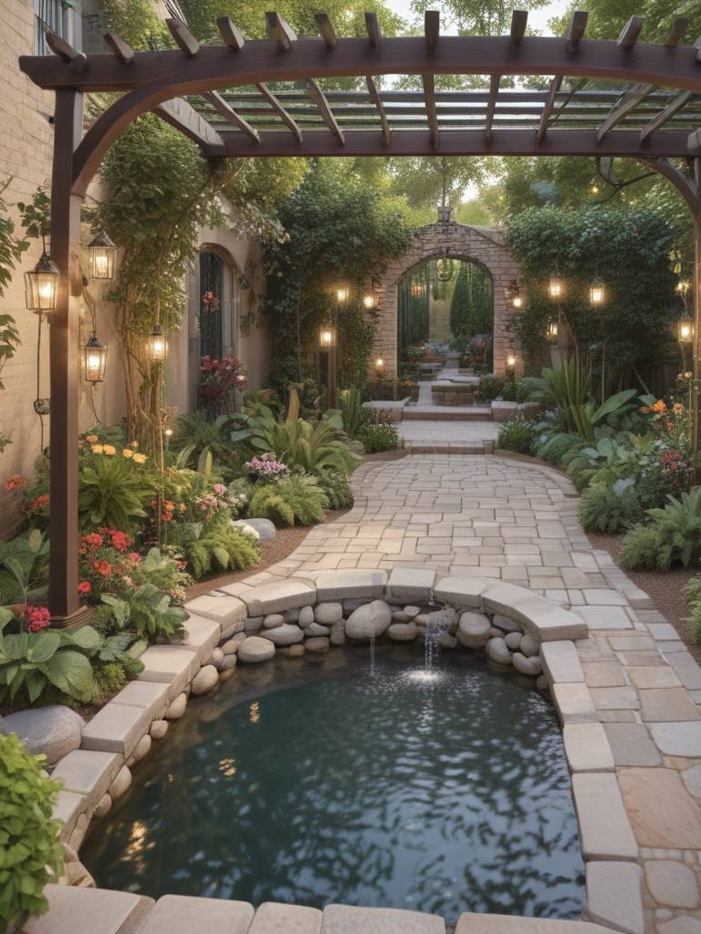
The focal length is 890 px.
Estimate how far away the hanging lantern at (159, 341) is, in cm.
729.3
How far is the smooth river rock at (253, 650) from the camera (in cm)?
577.3
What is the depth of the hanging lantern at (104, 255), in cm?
555.5
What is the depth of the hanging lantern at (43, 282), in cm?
472.3
